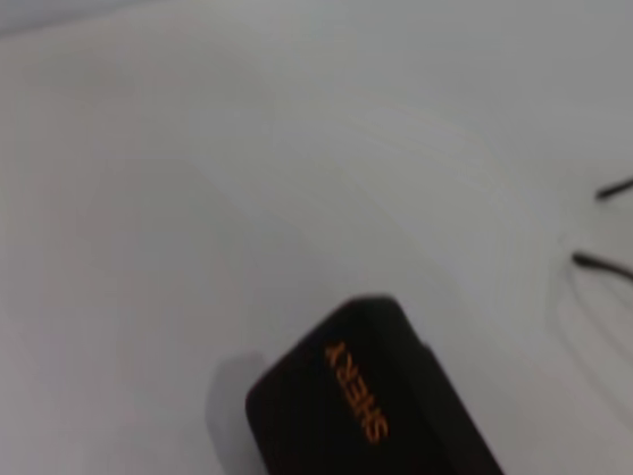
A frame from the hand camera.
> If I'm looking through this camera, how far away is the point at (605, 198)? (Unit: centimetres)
36.6 centimetres
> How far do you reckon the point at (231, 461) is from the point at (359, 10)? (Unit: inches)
10.8 inches
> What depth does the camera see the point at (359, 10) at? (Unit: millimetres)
410 millimetres
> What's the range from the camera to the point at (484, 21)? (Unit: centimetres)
43.2 centimetres
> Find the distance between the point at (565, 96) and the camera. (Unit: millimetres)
408 millimetres
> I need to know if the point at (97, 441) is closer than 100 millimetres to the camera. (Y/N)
N
